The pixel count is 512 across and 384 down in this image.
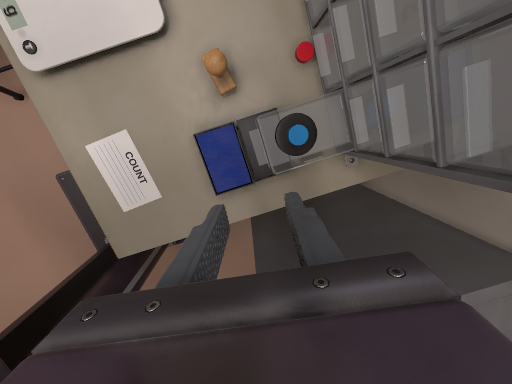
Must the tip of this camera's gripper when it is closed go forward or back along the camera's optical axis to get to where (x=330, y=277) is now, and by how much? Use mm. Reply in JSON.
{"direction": "back", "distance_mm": 119}

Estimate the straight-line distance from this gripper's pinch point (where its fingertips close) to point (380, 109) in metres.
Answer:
0.181

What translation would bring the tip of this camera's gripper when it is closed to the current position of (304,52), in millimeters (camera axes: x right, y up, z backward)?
(75, 233, -166)

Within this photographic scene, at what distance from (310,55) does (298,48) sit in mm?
22

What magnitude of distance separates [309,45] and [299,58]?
0.023 m

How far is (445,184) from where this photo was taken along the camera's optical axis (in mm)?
450

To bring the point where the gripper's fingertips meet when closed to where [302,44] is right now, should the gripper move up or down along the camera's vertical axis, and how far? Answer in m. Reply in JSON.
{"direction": "up", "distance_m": 0.243}

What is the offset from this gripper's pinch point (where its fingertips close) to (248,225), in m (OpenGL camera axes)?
(-0.042, -0.168, -1.058)

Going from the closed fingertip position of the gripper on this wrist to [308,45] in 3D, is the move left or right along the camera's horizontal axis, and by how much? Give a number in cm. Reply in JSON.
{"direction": "right", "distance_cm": 8.0}

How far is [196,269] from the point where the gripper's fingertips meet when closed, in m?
0.088

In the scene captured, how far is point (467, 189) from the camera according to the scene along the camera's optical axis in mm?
406

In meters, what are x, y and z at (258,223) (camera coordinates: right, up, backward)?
(0.009, -0.107, -0.770)

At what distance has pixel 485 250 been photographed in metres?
0.380

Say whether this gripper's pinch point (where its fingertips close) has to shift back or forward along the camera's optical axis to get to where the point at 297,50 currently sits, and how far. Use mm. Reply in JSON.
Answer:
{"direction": "forward", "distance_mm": 164}

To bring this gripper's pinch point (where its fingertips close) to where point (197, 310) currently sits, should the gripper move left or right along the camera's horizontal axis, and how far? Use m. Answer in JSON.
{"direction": "left", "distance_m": 0.017}

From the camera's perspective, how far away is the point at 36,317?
1.714 feet

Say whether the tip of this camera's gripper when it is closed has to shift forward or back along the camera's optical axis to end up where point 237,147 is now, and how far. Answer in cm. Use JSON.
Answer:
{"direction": "forward", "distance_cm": 19.4}

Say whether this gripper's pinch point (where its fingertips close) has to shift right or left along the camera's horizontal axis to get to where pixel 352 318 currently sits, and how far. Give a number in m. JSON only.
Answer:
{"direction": "right", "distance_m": 0.021}

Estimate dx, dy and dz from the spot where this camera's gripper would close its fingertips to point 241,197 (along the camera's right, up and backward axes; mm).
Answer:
(-27, 6, -233)

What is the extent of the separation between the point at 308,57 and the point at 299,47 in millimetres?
20
